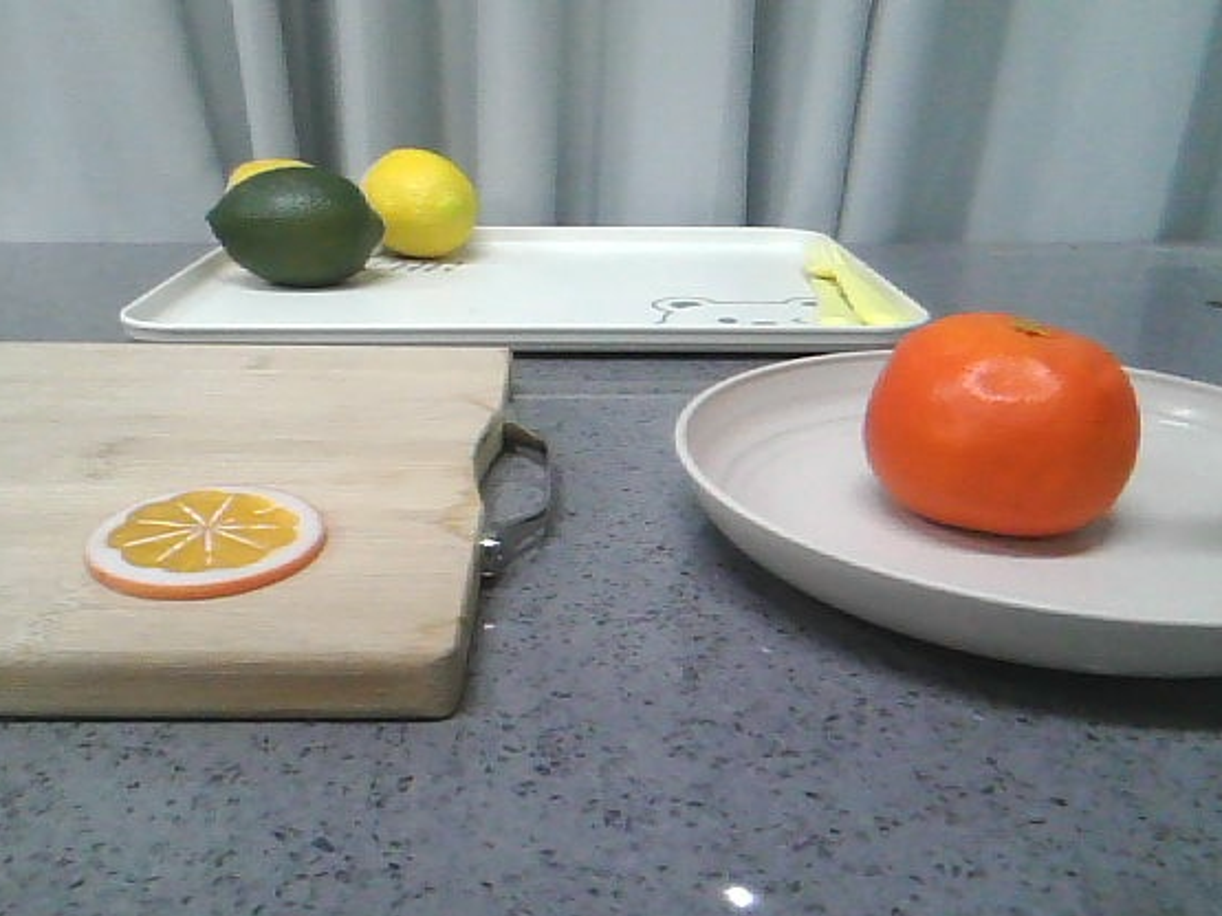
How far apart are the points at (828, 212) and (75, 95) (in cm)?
51.0
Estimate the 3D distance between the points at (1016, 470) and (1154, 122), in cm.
61.0
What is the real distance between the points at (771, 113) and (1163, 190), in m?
0.278
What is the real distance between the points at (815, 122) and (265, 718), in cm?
63.6
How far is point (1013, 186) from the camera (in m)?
0.801
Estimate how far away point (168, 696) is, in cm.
23.0
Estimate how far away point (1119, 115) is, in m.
0.754
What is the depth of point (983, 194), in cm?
81.4
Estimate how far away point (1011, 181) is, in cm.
80.1
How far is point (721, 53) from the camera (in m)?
0.710
